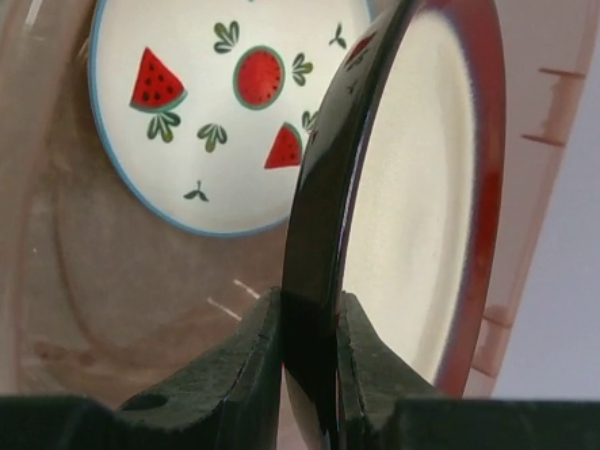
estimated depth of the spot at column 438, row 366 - 25cm
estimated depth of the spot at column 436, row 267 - 26cm
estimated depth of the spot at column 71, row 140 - 29cm
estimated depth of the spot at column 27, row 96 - 27cm
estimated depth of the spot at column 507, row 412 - 3cm
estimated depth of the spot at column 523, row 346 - 50cm
